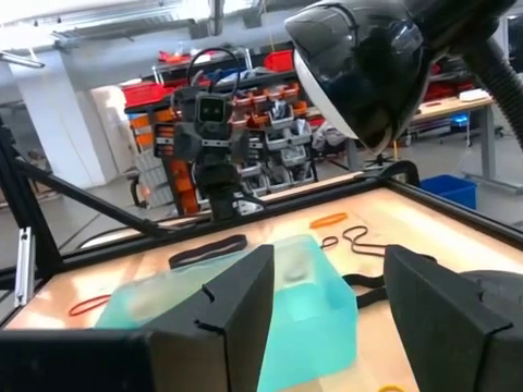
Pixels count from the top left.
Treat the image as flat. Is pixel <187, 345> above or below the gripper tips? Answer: Pixel <187, 345> appears below the gripper tips in the image.
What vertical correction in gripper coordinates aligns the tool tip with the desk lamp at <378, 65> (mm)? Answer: The up/down move of the end effector in its own frame that lines it up with the desk lamp at <378, 65> is 56mm up.
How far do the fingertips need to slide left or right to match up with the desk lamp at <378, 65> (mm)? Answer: 49mm to the right to line up with the desk lamp at <378, 65>.
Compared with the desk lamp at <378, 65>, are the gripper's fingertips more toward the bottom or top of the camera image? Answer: The gripper's fingertips are nearer the bottom of the camera image than the desk lamp at <378, 65>.
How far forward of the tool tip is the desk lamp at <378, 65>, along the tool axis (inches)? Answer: Estimated 6.6in.
